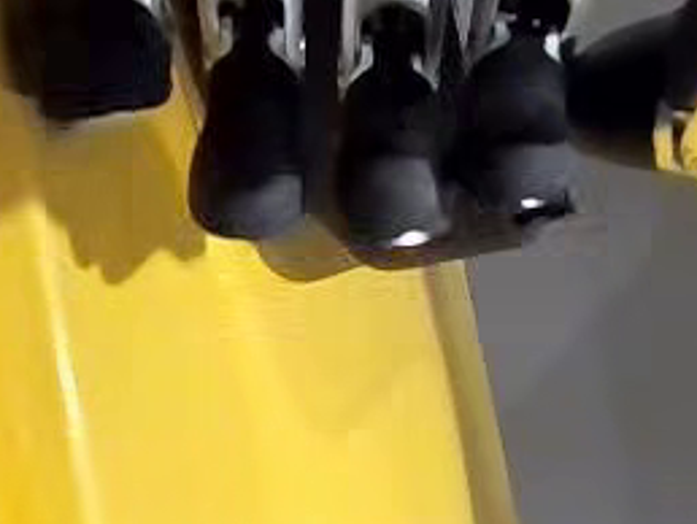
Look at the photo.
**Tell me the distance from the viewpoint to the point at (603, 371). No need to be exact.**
around 30 inches

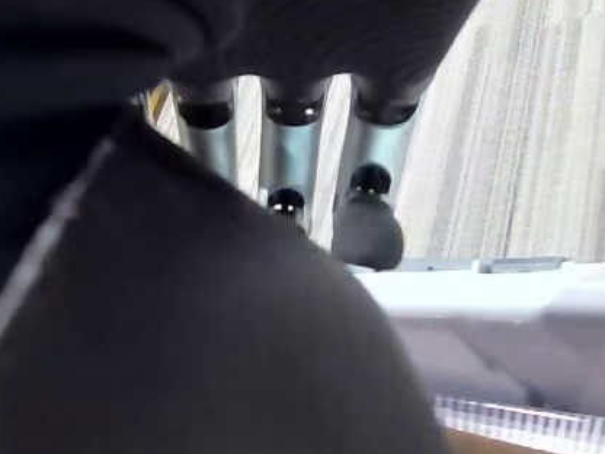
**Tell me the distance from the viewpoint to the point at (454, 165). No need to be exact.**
around 35 inches

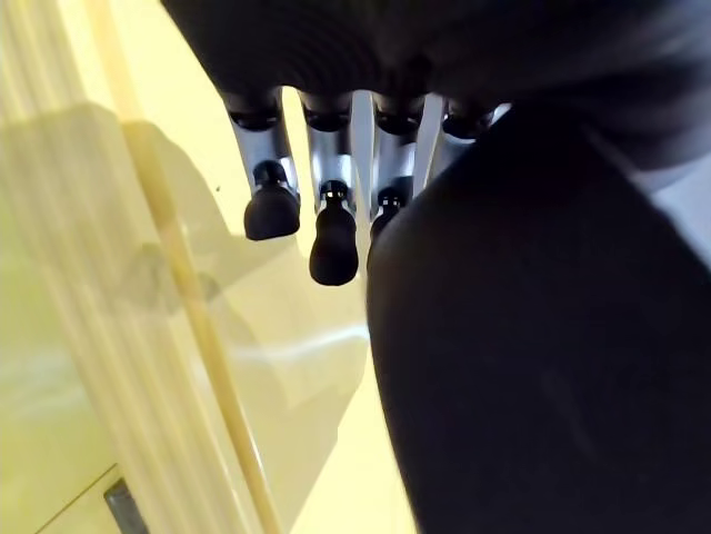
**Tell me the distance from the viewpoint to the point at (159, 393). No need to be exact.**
around 5 inches

